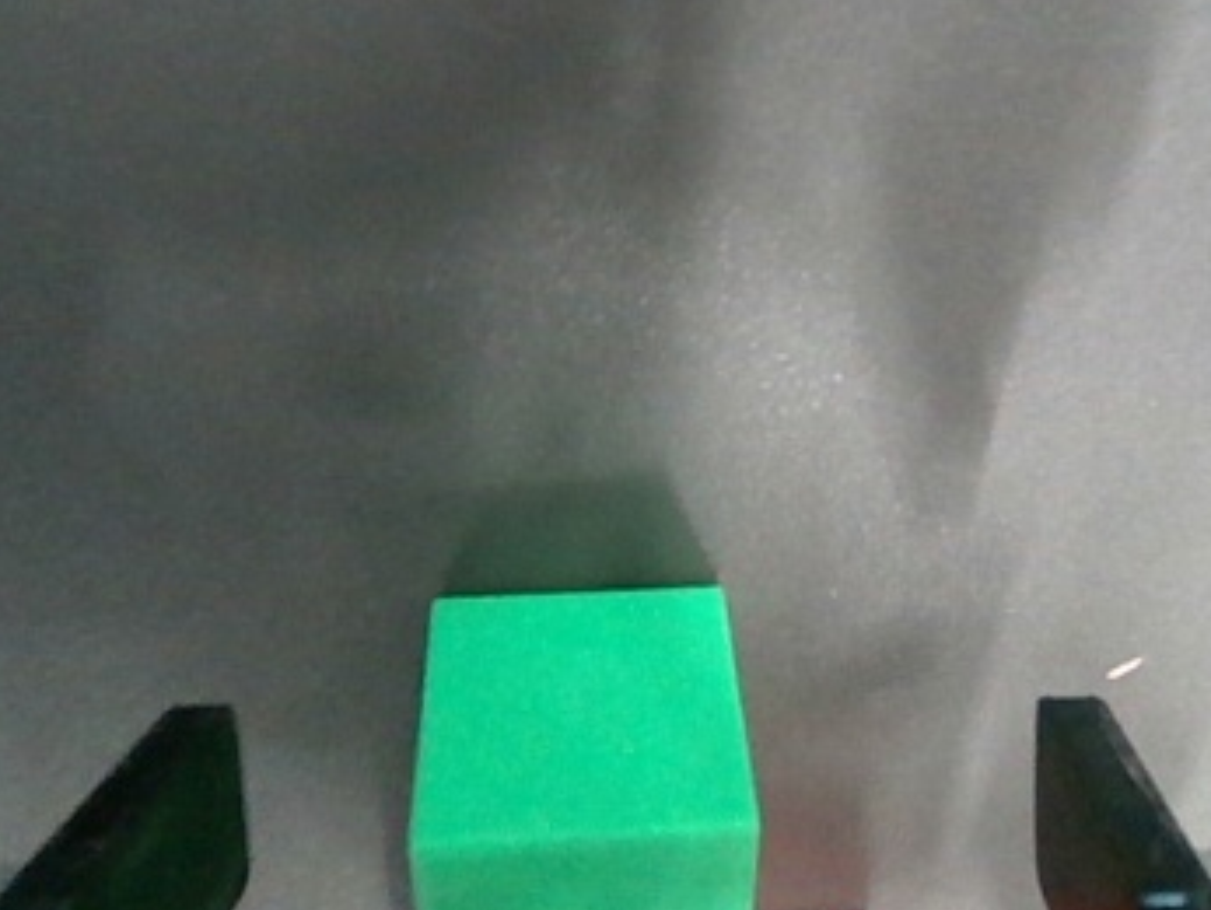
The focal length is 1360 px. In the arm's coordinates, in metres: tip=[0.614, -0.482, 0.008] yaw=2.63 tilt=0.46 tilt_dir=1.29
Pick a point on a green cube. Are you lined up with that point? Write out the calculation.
Green cube: at (582, 841)
Spot straight below the gripper: (643, 790)
Gap right in the image ≈ -0.006 m
Gap up in the image ≈ 0.025 m (as if seen from straight overhead; perspective puts the point's pixel below the landing spot)
Image right, in the arm's axes = (cos(yaw), sin(yaw)) = (cos(2.63), sin(2.63)) = (-0.872, 0.490)
Image up, in the arm's axes = (-sin(yaw), cos(yaw)) = (-0.490, -0.872)
Move = gap right × image right + gap up × image up = -0.006 × (-0.872, 0.490) + 0.025 × (-0.490, -0.872) = (-0.007, -0.025) m
Target = tip + move = (0.614, -0.482) + (-0.007, -0.025) = (0.607, -0.507) m
Distance to move = √((-0.007)² + (-0.025)²) = 0.026 m
Lined up (within 0.02 m)? 0.026 ≥ 0.02, so no
